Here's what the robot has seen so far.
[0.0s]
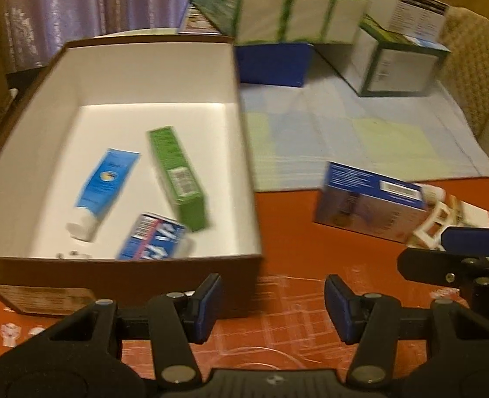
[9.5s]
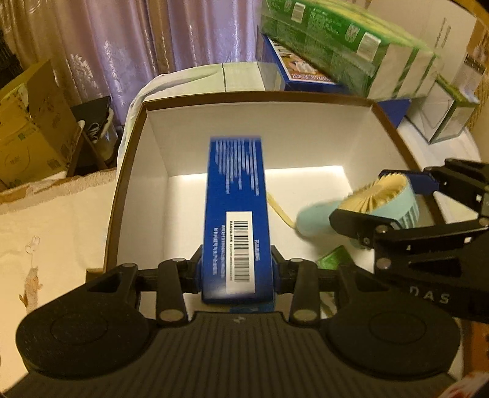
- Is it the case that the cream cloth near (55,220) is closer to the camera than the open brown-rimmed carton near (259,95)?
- No.
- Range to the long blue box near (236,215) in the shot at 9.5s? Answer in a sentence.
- It's about 12.9 centimetres away.
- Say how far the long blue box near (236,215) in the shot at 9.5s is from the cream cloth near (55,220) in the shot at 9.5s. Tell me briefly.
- Somewhere around 74.0 centimetres.
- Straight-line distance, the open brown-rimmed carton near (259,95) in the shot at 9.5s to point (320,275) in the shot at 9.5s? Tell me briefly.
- Roughly 18.2 centimetres in a straight line.
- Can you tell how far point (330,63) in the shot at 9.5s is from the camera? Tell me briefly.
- Depth: 26.4 centimetres.
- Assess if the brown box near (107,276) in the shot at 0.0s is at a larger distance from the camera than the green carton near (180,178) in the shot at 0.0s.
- No.
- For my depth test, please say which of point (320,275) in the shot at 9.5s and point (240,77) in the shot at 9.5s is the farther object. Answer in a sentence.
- Point (240,77) in the shot at 9.5s is the farther one.
